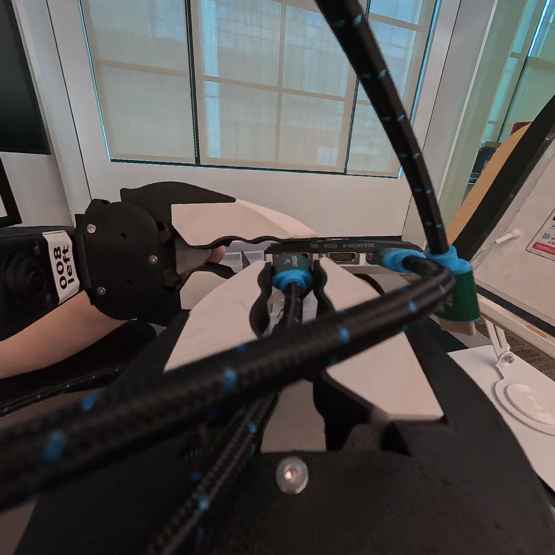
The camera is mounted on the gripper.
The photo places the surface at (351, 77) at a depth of 2.71 m.
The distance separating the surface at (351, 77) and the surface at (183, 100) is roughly 1.61 m.
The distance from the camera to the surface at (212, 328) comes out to 0.09 m.
